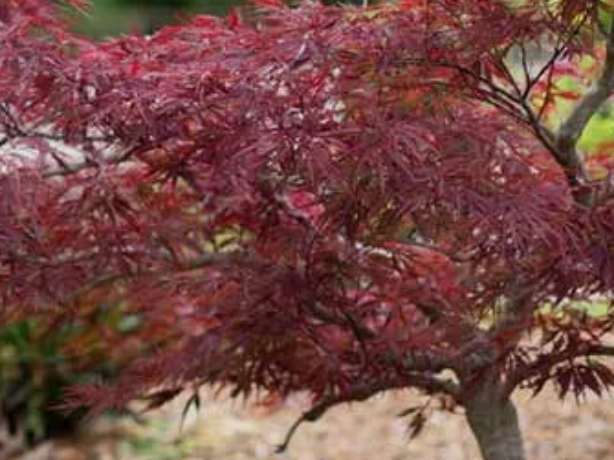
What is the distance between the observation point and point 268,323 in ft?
10.8

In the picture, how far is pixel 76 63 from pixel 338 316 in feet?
2.69

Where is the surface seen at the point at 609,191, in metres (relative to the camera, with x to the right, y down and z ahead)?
(0.63, -0.08, 3.24)

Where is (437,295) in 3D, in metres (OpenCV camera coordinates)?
(0.28, 0.14, 3.40)

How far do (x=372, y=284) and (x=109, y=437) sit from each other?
286 centimetres

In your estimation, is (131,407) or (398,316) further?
(131,407)

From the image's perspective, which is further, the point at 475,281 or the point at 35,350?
the point at 35,350

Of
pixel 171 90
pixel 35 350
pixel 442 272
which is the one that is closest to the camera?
pixel 171 90

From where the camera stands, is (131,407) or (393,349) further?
(131,407)

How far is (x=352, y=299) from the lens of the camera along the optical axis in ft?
11.2

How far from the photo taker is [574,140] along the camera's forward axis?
10.7ft

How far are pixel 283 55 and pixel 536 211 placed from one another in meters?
0.55

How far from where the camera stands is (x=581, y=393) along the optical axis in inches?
135

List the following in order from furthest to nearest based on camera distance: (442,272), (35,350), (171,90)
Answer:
(35,350) → (442,272) → (171,90)

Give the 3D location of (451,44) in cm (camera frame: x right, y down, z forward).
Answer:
(28, -36, 298)

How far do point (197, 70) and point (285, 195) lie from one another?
1.54 ft

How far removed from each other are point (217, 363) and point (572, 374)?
0.78 m

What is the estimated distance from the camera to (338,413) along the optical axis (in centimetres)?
679

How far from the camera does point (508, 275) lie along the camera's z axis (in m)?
3.16

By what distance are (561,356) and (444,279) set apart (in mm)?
307

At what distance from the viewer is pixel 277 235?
323 centimetres

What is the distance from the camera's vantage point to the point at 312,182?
2894mm

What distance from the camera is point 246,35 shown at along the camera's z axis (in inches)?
117
